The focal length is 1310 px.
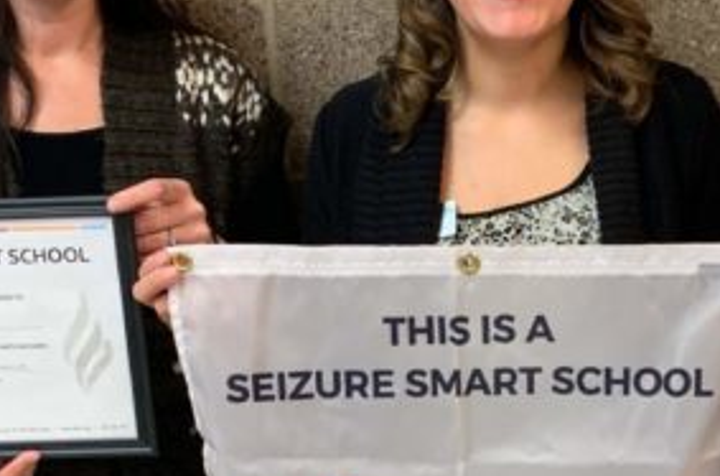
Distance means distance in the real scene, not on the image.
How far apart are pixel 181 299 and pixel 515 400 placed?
348 mm

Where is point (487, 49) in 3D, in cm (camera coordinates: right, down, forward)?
(14, -21, 149)

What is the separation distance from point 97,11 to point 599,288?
2.42ft

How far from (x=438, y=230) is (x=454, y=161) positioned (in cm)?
9

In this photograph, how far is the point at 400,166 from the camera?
1469mm

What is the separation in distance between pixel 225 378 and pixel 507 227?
340 millimetres

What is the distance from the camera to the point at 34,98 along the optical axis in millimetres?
1550

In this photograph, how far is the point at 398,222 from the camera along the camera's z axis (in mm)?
1451

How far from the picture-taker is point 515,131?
148 centimetres

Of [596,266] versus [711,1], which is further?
[711,1]

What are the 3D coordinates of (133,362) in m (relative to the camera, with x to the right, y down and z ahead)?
(-0.24, 0.13, 1.42)

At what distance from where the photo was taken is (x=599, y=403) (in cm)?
129

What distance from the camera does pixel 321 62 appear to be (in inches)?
73.1

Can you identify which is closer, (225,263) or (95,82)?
(225,263)

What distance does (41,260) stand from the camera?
1.41 metres

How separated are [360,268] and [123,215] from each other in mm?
262

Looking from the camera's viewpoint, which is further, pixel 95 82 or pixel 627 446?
pixel 95 82

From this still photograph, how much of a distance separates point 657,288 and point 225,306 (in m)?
0.43

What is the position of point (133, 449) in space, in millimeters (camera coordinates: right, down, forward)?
(-242, 228, 1438)

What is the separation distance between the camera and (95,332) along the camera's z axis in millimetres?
1424

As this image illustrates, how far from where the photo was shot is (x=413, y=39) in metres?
1.52
